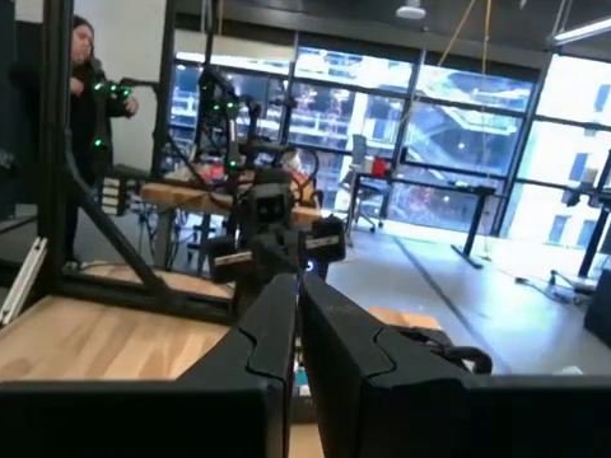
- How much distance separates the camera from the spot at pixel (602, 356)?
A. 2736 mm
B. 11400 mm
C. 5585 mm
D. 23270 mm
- A
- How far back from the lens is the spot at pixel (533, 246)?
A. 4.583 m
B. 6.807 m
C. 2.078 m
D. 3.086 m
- A
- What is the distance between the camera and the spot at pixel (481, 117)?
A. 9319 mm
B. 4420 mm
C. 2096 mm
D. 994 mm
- B
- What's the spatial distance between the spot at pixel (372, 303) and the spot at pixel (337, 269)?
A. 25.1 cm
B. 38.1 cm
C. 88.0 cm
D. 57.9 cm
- D
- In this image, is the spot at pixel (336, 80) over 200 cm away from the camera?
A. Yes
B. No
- A
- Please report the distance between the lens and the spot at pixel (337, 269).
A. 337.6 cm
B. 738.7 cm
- A
